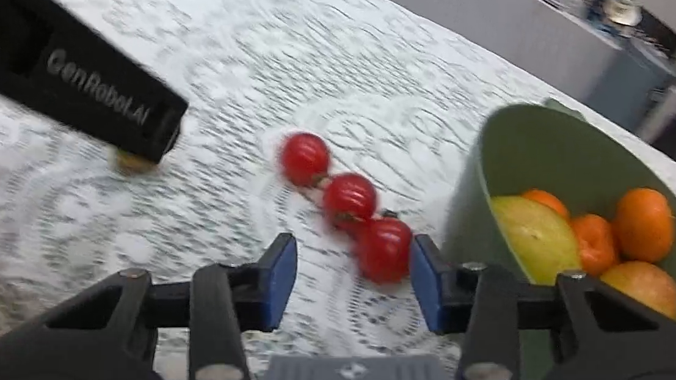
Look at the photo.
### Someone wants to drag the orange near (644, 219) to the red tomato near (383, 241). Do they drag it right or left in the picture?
left

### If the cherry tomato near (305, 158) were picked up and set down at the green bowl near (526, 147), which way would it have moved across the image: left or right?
right

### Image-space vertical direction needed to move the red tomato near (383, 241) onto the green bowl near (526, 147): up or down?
up

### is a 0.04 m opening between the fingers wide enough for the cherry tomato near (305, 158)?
yes

